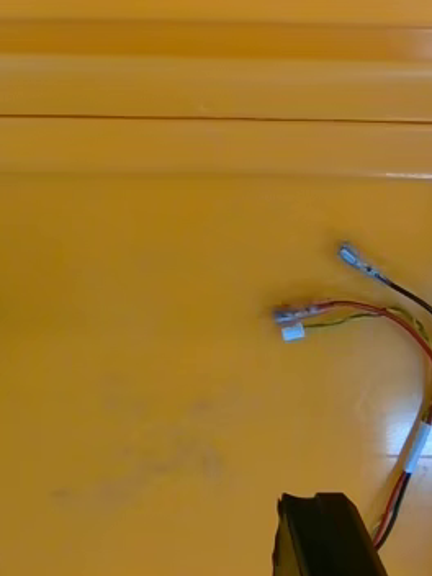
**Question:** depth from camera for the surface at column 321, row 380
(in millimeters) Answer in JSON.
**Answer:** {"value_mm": 273}

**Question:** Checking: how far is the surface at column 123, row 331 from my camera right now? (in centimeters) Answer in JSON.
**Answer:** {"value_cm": 25.5}

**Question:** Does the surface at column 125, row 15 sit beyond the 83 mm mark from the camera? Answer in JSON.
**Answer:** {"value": true}

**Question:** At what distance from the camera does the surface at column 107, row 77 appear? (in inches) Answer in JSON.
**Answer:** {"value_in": 6.0}

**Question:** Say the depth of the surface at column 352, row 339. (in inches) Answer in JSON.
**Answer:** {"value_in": 10.5}

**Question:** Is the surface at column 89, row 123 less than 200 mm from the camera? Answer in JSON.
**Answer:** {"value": true}

